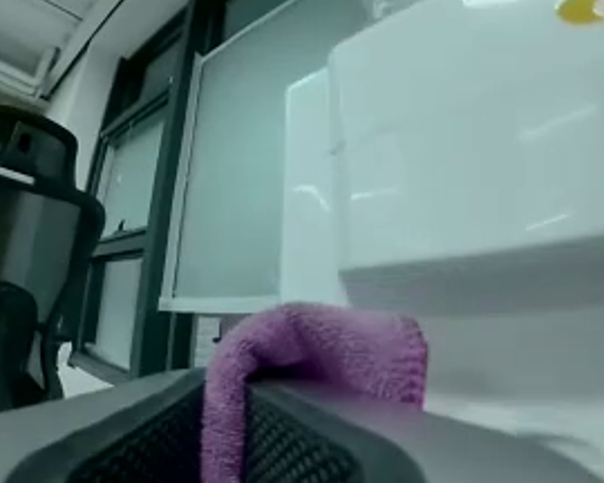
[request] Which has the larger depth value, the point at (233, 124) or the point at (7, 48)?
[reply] the point at (7, 48)
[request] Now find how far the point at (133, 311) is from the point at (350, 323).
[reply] 1.66 m
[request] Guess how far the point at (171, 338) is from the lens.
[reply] 1.21 m
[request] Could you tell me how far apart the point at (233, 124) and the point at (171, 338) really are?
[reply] 0.87 m
